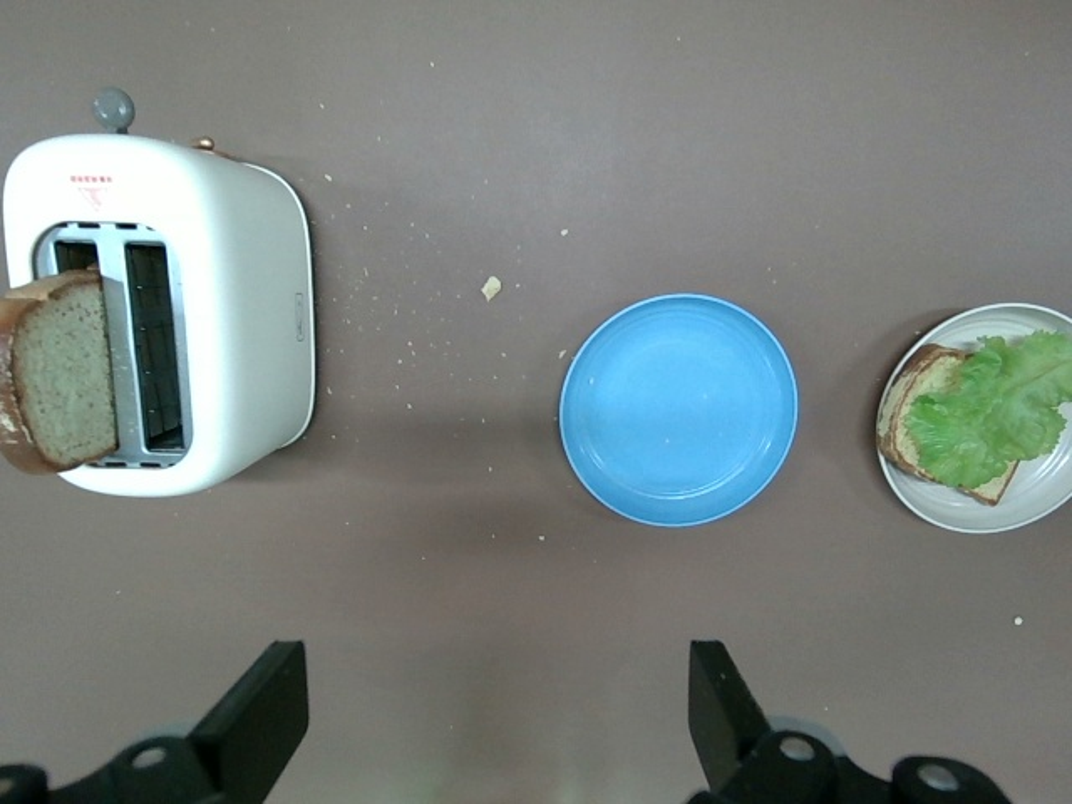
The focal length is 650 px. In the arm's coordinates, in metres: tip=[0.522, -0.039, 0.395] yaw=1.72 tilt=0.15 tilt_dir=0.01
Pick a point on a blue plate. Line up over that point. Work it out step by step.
Blue plate: at (679, 392)
Going straight down, the gripper lands at: (538, 370)
Gap right in the image ≈ 0.119 m
Gap up in the image ≈ -0.020 m
Image right, in the arm's axes = (cos(yaw), sin(yaw)) = (cos(1.72), sin(1.72)) = (-0.149, 0.989)
Image up, in the arm's axes = (-sin(yaw), cos(yaw)) = (-0.989, -0.149)
Move = gap right × image right + gap up × image up = 0.119 × (-0.149, 0.989) + (-0.020) × (-0.989, -0.149) = (0.002, 0.121) m
Goal = tip + move = (0.522, -0.039) + (0.002, 0.121) = (0.524, 0.082) m
Distance to move = √(0.002² + 0.121²) = 0.121 m
Lined up already (within 0.02 m)? 0.121 ≥ 0.02, so no
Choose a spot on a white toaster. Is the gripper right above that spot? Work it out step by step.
White toaster: at (195, 235)
Going straight down, the gripper lands at: (538, 370)
Gap right in the image ≈ -0.196 m
Gap up in the image ≈ 0.113 m
Image right, in the arm's axes = (cos(yaw), sin(yaw)) = (cos(1.72), sin(1.72)) = (-0.149, 0.989)
Image up, in the arm's axes = (-sin(yaw), cos(yaw)) = (-0.989, -0.149)
Move = gap right × image right + gap up × image up = -0.196 × (-0.149, 0.989) + 0.113 × (-0.989, -0.149) = (-0.083, -0.211) m
Goal = tip + move = (0.522, -0.039) + (-0.083, -0.211) = (0.439, -0.250) m
Distance to move = √((-0.083)² + (-0.211)²) = 0.227 m
Lined up (within 0.02 m)? 0.227 ≥ 0.02, so no
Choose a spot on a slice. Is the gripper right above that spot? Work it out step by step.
Slice: at (57, 397)
Going straight down, the gripper lands at: (538, 370)
Gap right in the image ≈ -0.260 m
Gap up in the image ≈ 0.028 m (as if seen from straight overhead; perspective puts the point's pixel below the landing spot)
Image right, in the arm's axes = (cos(yaw), sin(yaw)) = (cos(1.72), sin(1.72)) = (-0.149, 0.989)
Image up, in the arm's axes = (-sin(yaw), cos(yaw)) = (-0.989, -0.149)
Move = gap right × image right + gap up × image up = -0.260 × (-0.149, 0.989) + 0.028 × (-0.989, -0.149) = (0.011, -0.261) m
Goal = tip + move = (0.522, -0.039) + (0.011, -0.261) = (0.533, -0.300) m
Distance to move = √(0.011² + (-0.261)²) = 0.261 m
Lined up (within 0.02 m)? 0.261 ≥ 0.02, so no
